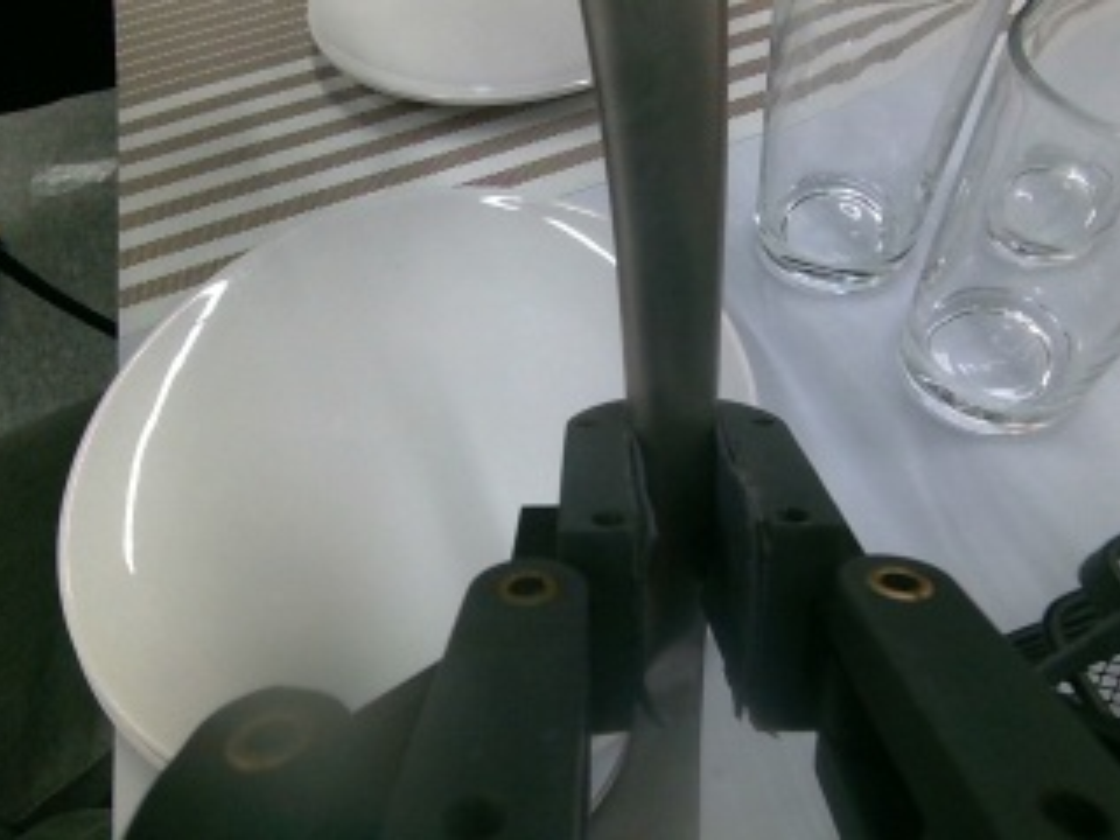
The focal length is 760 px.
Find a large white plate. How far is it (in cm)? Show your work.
Position in the image: (323, 439)
Edges: (118, 727), (519, 197)
Apparent span = sqrt((519 - 118)^2 + (727 - 197)^2) = 665 px
Actual span ≈ 19.7 cm
Distance = focal length * actual span / apparent span = 760 * 19.7 / 665 = 22.5 cm
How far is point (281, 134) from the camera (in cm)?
34.1
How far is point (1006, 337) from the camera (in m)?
0.202
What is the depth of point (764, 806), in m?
0.183
